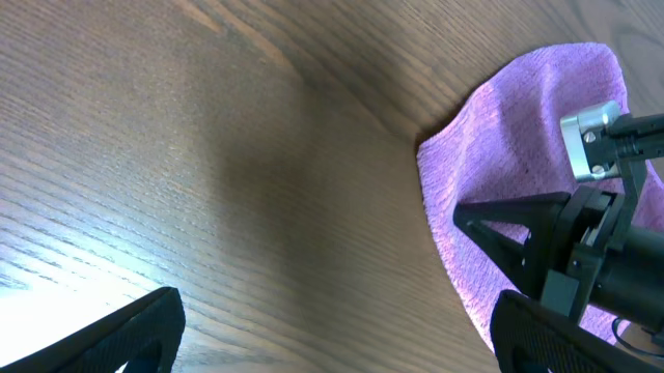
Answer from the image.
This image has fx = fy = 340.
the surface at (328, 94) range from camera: 24.7 centimetres.
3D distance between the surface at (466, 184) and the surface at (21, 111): 30.2 centimetres.
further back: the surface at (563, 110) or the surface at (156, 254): The surface at (563, 110).
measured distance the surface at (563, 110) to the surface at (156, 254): 37.8 centimetres.
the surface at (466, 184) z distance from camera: 28.5 centimetres.
